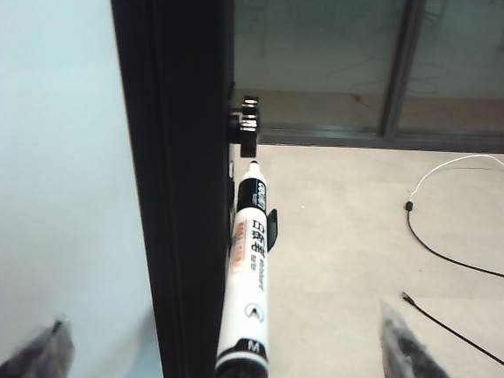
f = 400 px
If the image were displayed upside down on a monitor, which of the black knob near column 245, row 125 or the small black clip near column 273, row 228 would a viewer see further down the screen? the black knob
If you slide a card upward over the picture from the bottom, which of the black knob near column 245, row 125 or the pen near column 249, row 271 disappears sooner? the pen
